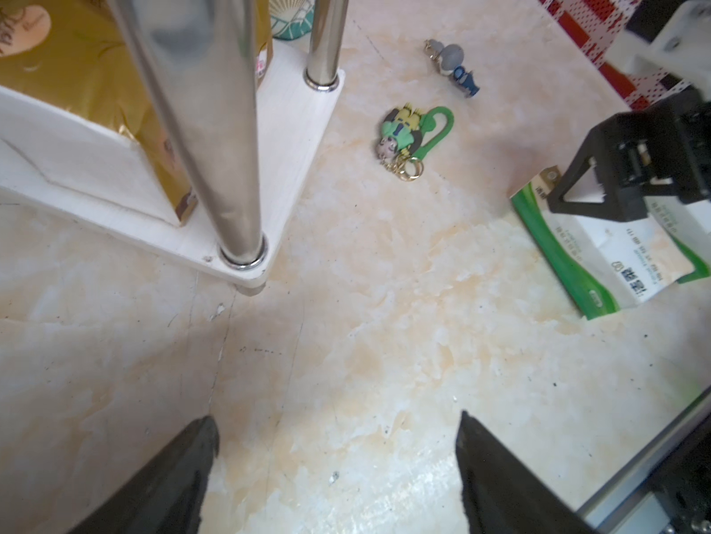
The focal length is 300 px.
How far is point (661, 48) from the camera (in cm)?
21.3
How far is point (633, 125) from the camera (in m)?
0.204
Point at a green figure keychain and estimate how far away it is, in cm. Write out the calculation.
Location: (405, 125)
Edge pixels: (384, 117), (431, 148)
Size in the image = sqrt((431 - 384)^2 + (148 - 117)^2) = 56 px
Actual size ≈ 6.0 cm
Distance = focal length * actual size / size in the image = 300 * 6.0 / 56 = 32.1 cm
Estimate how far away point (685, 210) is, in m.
0.308
